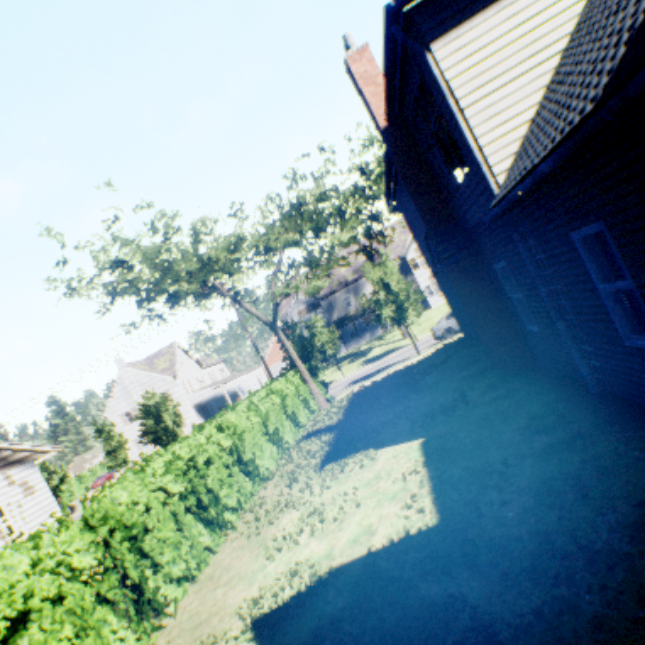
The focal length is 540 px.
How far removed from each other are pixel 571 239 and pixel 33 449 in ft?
67.9

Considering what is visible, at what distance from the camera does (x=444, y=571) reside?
582 centimetres

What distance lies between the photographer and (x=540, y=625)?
4.32 m

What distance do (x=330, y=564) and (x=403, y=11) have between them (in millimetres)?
8479

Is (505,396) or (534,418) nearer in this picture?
(534,418)

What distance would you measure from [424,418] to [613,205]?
855 cm

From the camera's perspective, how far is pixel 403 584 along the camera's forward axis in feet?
19.8

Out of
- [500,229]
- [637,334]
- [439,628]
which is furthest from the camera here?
[500,229]

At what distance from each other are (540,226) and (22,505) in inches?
784

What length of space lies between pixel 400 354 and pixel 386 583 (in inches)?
1524

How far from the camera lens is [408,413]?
15.1m

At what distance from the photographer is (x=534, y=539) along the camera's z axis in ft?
18.4

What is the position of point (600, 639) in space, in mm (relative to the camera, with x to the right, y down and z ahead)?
(2035, 2338, 3870)

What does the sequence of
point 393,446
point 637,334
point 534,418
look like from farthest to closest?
point 393,446 → point 534,418 → point 637,334

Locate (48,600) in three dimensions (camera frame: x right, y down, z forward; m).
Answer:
(-3.74, 3.80, 6.79)

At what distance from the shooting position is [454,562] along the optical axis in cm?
601

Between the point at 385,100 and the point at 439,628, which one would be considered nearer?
the point at 439,628

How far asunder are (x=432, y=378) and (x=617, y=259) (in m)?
12.2

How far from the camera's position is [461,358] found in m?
18.9

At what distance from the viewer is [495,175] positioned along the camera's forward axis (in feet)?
30.0

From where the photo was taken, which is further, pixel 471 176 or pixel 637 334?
pixel 471 176

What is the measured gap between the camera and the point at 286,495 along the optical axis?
12.9 m

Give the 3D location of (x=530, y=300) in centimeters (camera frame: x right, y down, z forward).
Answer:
(392, -35, 1067)
